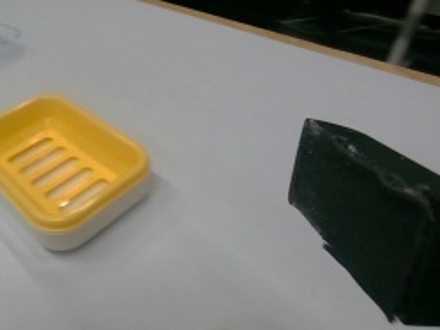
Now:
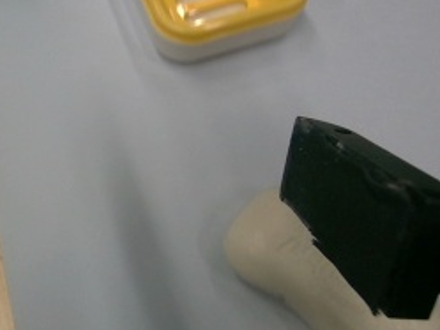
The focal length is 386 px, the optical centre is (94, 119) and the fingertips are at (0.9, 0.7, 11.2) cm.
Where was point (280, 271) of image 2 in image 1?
out of view
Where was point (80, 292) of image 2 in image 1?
out of view
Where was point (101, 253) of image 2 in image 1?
out of view
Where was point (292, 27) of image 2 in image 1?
[150, 186]
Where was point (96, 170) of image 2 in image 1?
out of view
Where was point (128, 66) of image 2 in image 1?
[22, 274]
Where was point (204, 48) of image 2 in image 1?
[87, 228]
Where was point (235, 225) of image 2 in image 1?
out of view
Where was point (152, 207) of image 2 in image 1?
out of view
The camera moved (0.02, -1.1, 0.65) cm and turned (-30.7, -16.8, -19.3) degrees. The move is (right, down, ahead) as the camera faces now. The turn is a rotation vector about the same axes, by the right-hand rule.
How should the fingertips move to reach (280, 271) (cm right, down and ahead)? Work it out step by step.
In image 1: out of view, so can't triangulate
Depth by eye ≈ 16.8 cm
Right of the camera = (x − centre x) × depth ÷ focal length = (280 − 94) × 16.8 ÷ 386 = 8.1 cm
Down from the camera = (y − centre y) × depth ÷ focal length = (271 − 119) × 16.8 ÷ 386 = 6.6 cm
Offset = (right, down, depth) − fingertips = (8.1, 6.6, 16.8) − (0.9, 0.7, 11.2) = (7.2, 5.9, 5.6) cm
Would the fingertips close on that exact spot? no
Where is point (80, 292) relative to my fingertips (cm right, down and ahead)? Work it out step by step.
In image 1: out of view, so can't triangulate
Depth by eye ≈ 19.8 cm
Right of the camera = (x − centre x) × depth ÷ focal length = (80 − 94) × 19.8 ÷ 386 = -0.7 cm
Down from the camera = (y − centre y) × depth ÷ focal length = (292 − 119) × 19.8 ÷ 386 = 8.9 cm
Offset = (right, down, depth) − fingertips = (-0.7, 8.9, 19.8) − (0.9, 0.7, 11.2) = (-1.6, 8.2, 8.6) cm
Would the fingertips close on that exact spot? no
